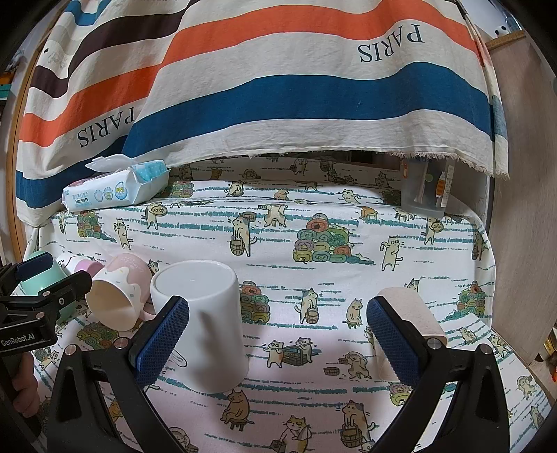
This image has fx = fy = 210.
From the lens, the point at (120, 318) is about 22.8 cm away.
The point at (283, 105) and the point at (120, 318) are 37.1 cm apart.
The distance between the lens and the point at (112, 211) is 25.9 cm.
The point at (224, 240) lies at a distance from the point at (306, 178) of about 20.9 cm.
